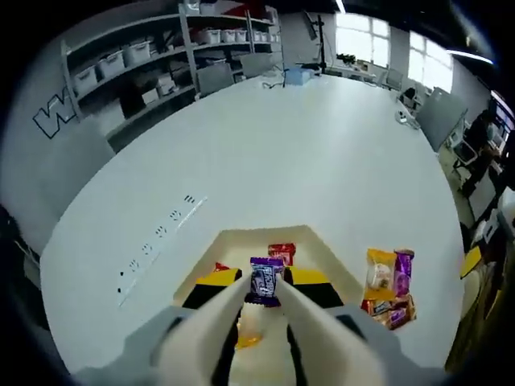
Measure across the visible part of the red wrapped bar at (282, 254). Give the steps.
Real span ≈ 3.3 cm
Edges: (268, 254), (294, 254)
Span in the image = 294 - 268 = 26 px
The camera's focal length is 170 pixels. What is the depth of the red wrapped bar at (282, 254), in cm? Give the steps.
Depth = focal length · real span / span in the image = 170 · 3.3 / 26 = 21.6 cm
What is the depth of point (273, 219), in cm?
25.6
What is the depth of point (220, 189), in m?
0.311
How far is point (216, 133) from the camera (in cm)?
47.3
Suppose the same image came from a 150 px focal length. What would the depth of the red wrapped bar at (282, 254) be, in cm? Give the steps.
Depth = focal length · real span / span in the image = 150 · 3.3 / 26 = 19.0 cm
